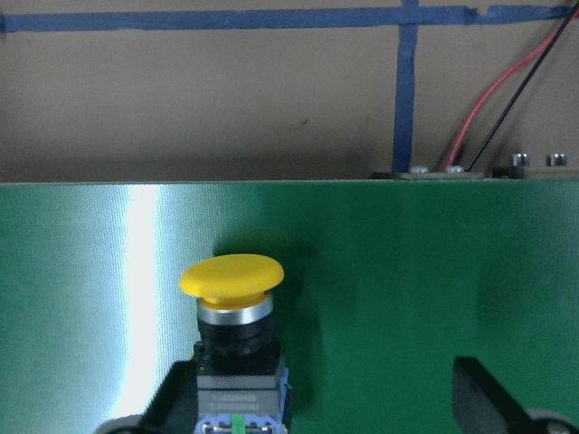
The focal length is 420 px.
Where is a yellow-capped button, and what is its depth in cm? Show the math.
Pixel: (228, 280)
Endpoints: (180, 281), (280, 281)
Span in pixels = 280 - 180 = 100 px
True span ≈ 3.7 cm
Distance = focal length · true span / span in pixels = 420 · 3.7 / 100 = 15.5 cm
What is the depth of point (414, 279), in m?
0.174
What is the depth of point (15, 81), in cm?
24.9
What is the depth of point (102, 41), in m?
0.243
